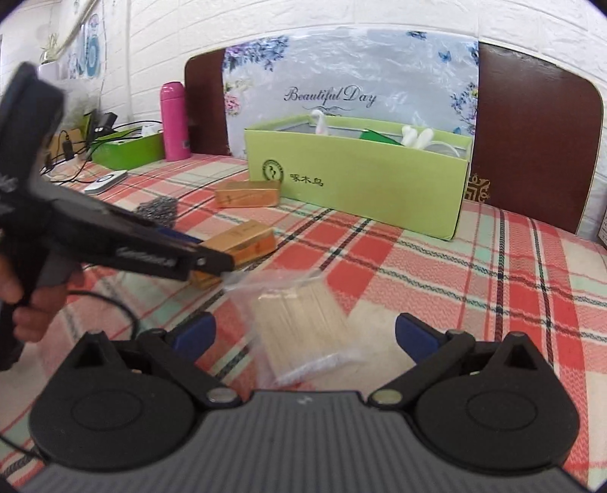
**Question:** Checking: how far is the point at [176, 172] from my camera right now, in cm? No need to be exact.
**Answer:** ~50 cm

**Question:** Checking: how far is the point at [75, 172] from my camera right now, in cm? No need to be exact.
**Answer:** ~59 cm

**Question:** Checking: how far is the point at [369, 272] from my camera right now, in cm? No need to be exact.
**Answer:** ~23 cm

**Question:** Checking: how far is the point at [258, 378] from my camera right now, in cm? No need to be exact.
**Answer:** ~15 cm

